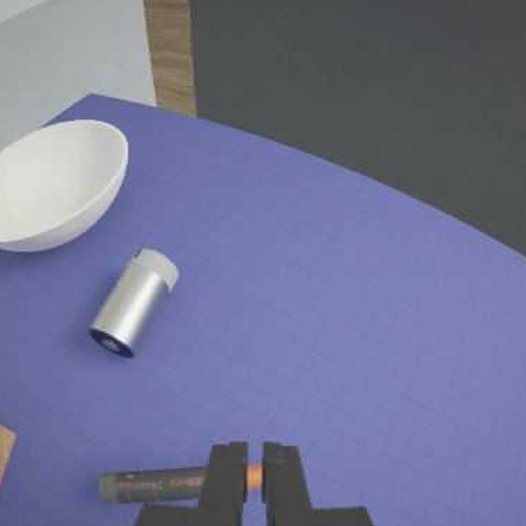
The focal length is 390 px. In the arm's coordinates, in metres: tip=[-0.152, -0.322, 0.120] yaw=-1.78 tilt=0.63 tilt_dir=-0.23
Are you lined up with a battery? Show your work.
Battery: pixel (134, 303)
Spot straight below the gripper: (252, 479)
Error right in the picture: about -0.070 m
Error up in the picture: about 0.092 m
Picture right, in the arm's axes = (cos(yaw), sin(yaw)) = (cos(-1.78), sin(-1.78)) = (-0.208, -0.978)
Picture up, in the arm's axes = (-sin(yaw), cos(yaw)) = (0.978, -0.208)
Move = error right * picture right + error up * picture up = -0.070 * (-0.208, -0.978) + 0.092 * (0.978, -0.208) = (0.105, 0.049) m
New position = tip + move = (-0.152, -0.322) + (0.105, 0.049) = (-0.047, -0.273) m
Length of the move = sqrt(0.105^2 + 0.049^2) = 0.116 m
Lined up (within 0.02 m)? 0.116 >= 0.02, so no
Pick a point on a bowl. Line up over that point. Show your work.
Bowl: pixel (47, 186)
Spot straight below the gripper: (252, 479)
Error right in the picture: about -0.192 m
Error up in the picture: about 0.228 m
Picture right, in the arm's axes = (cos(yaw), sin(yaw)) = (cos(-1.78), sin(-1.78)) = (-0.208, -0.978)
Picture up, in the arm's axes = (-sin(yaw), cos(yaw)) = (0.978, -0.208)
Move = error right * picture right + error up * picture up = -0.192 * (-0.208, -0.978) + 0.228 * (0.978, -0.208) = (0.263, 0.140) m
New position = tip + move = (-0.152, -0.322) + (0.263, 0.140) = (0.111, -0.182) m
Length of the move = sqrt(0.263^2 + 0.140^2) = 0.298 m
Already lined up (within 0.02 m)? 0.298 >= 0.02, so no
